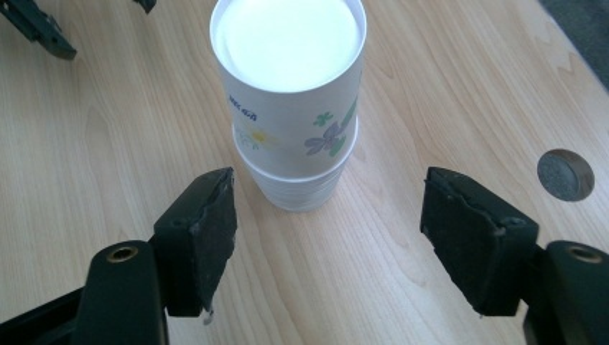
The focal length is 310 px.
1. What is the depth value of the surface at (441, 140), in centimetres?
Close to 29.1 centimetres.
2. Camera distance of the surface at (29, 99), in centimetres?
It's about 30.7 centimetres away.
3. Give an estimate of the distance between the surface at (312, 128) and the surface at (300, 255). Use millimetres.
Roughly 163 millimetres in a straight line.
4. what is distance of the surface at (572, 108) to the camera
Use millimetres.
It's 298 millimetres away.
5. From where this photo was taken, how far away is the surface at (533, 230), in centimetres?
6.4 centimetres or so.
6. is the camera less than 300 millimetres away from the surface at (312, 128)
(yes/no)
Yes
